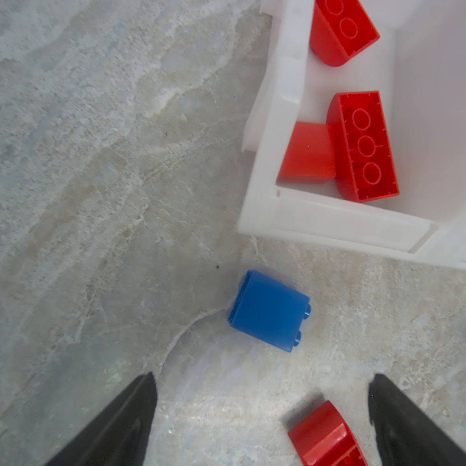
The loose blue brick at pixel [268, 311] and the red brick at pixel [325, 438] are 7.3 centimeters apart.
The real-world width of the loose blue brick at pixel [268, 311] is close to 3.9 centimeters.
